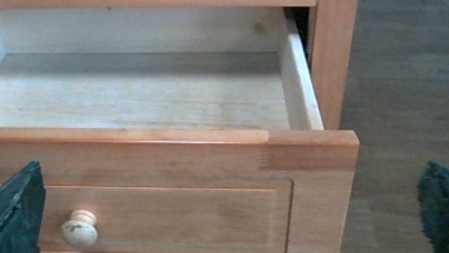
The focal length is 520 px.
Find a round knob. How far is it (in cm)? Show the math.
Position in the image: (80, 234)
Opposite edges: (79, 211), (79, 247)
Size in pixels = 247 - 211 = 36 px
Real size: about 2.4 cm
Distance = focal length * real size / size in pixels = 520 * 2.4 / 36 = 34.7 cm
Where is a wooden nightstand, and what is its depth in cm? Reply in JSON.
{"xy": [132, 60], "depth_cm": 60.9}
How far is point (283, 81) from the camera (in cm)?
54.2
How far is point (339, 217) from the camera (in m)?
0.35
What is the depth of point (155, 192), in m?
0.35
